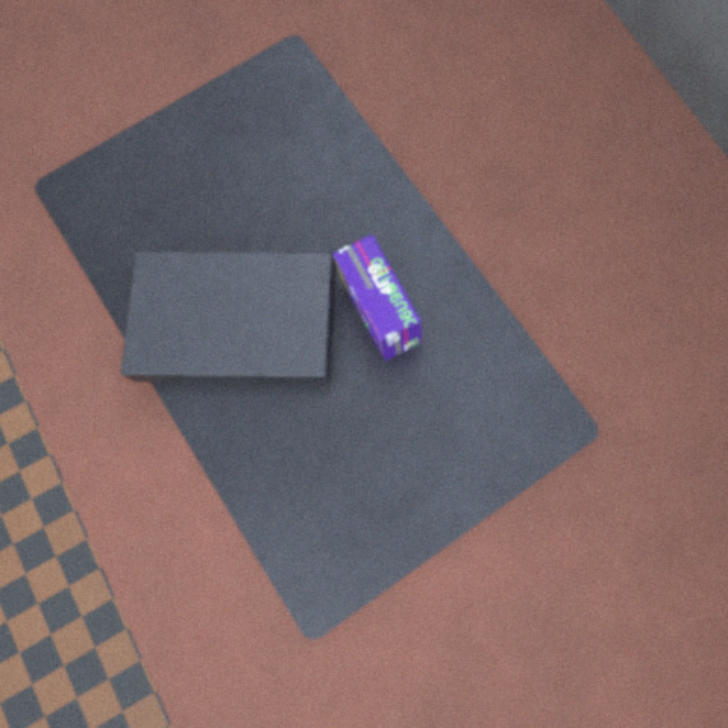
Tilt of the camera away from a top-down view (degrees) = 16°
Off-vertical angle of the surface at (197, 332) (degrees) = 90°
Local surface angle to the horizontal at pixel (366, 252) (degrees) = 0°
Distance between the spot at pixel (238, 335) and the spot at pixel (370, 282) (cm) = 10 cm
